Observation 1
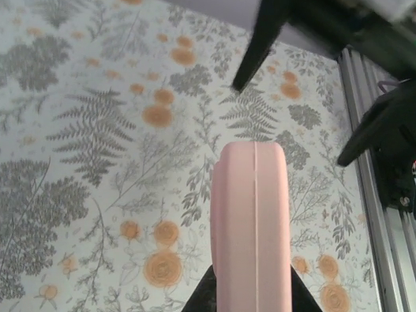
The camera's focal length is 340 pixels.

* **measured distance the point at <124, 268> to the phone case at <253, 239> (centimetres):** 32.7
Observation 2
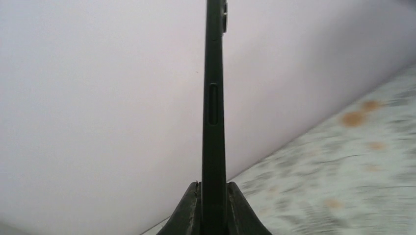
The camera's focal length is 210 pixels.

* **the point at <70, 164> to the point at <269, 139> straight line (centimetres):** 36.5
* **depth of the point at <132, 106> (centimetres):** 32.9
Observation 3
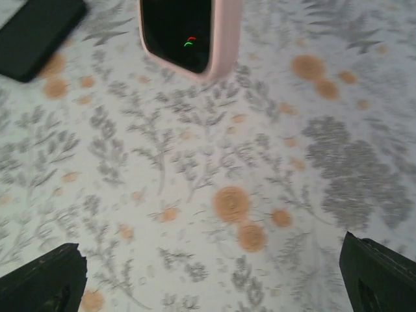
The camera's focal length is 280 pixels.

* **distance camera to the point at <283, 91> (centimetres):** 36.1
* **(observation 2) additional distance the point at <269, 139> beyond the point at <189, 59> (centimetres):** 11.3
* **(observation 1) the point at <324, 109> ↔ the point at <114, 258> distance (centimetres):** 42.9
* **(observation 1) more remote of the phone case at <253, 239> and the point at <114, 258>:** point at <114, 258>
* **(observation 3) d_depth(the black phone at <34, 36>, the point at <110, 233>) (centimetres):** 8.2
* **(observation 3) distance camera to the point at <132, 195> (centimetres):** 30.0
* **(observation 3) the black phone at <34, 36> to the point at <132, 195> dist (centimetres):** 25.5
